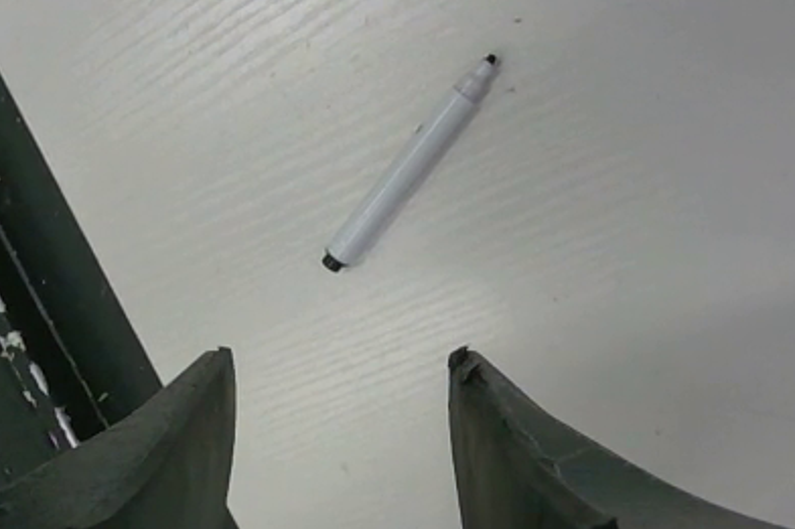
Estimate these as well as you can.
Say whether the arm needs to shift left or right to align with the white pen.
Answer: Pretty sure it's right.
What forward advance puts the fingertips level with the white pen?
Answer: Around 11.1 centimeters to go.
